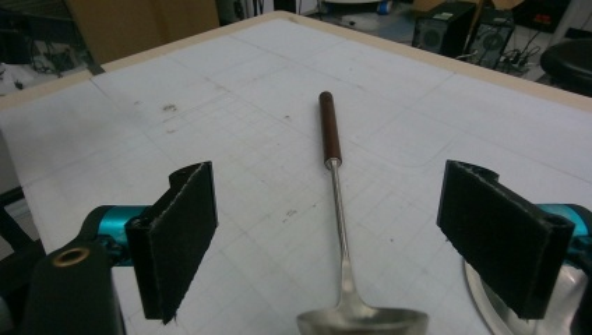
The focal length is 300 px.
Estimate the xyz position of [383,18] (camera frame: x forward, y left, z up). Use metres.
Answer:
(2.618, -0.758, 1.285)

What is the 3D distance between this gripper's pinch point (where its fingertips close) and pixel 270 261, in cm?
13.1

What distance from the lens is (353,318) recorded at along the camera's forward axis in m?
0.192

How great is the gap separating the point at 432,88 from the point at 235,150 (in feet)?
0.897

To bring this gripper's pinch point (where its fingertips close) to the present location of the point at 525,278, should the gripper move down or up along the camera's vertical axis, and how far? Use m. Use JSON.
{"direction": "down", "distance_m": 0.018}

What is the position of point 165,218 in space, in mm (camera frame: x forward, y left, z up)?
(67, 29, -11)

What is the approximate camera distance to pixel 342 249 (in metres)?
0.228

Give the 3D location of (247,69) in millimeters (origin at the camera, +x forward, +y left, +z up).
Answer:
(470, 74, 152)

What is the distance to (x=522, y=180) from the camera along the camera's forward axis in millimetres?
274

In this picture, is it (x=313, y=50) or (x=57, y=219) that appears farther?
(x=313, y=50)

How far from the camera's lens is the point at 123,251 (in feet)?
0.224

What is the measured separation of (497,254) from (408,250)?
0.163 metres

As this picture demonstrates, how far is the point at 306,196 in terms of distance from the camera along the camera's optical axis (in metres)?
0.270

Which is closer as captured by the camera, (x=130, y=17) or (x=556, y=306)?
(x=556, y=306)

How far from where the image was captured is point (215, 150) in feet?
1.060

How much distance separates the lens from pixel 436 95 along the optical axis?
38.9cm

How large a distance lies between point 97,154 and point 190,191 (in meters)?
0.313

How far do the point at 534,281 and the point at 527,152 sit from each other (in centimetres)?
30.2

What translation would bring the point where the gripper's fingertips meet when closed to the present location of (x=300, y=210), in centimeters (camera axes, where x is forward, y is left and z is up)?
(14.7, 0.4, -3.0)

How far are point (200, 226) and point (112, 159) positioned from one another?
0.288 meters

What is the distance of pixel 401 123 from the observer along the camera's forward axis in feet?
1.140

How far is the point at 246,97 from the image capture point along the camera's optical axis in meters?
0.404

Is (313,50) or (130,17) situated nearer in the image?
(313,50)

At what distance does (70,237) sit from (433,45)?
171.1cm

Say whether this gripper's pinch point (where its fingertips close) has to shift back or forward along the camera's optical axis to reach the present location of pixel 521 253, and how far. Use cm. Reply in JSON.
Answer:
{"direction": "back", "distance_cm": 4.7}

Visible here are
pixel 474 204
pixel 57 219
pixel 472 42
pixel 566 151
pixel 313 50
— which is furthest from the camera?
pixel 472 42

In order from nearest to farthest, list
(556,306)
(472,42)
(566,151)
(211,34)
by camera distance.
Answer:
(556,306)
(566,151)
(211,34)
(472,42)
